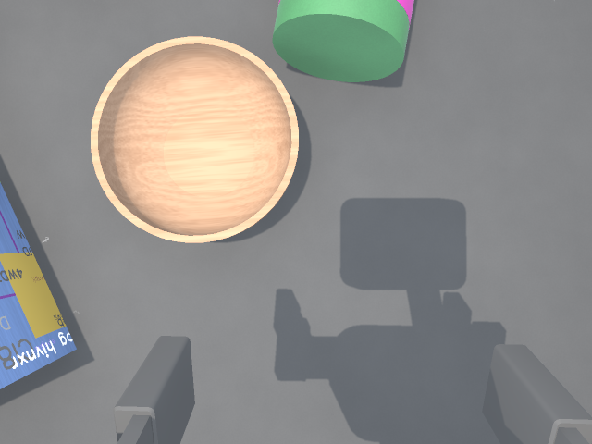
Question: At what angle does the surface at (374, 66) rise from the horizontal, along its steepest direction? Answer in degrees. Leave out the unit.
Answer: 90

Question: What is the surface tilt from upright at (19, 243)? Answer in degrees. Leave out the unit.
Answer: 0

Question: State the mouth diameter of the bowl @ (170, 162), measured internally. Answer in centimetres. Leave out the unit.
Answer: 9.3

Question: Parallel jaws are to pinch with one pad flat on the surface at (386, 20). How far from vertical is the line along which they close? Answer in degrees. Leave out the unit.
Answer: 33

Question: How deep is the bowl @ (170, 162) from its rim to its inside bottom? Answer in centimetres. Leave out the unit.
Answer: 3.0

